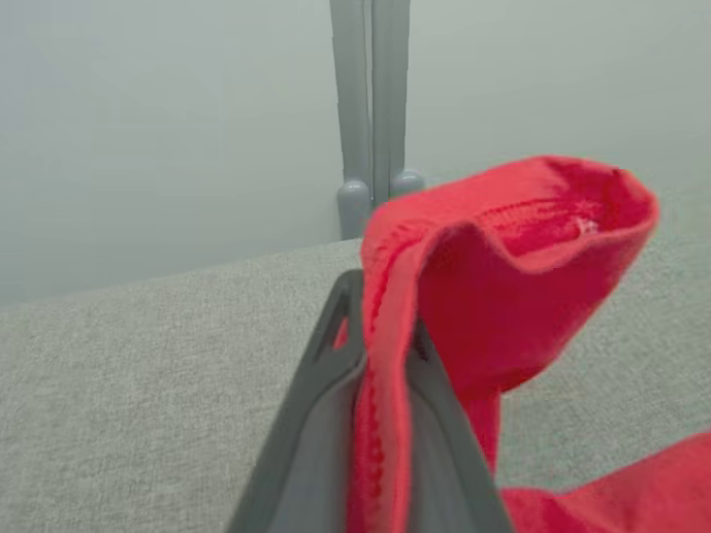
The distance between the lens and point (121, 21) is 43.8 centimetres.
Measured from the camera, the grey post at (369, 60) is 51.0 centimetres away.
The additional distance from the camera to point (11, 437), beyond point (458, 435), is 14.8 centimetres.
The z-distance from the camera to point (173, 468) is 19.8 centimetres.
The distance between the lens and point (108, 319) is 27.2 centimetres.
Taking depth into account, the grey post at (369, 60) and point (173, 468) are 43.7 centimetres apart.
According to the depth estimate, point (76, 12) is 42.7 centimetres from the camera.
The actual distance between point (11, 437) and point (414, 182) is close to 48.7 centimetres.
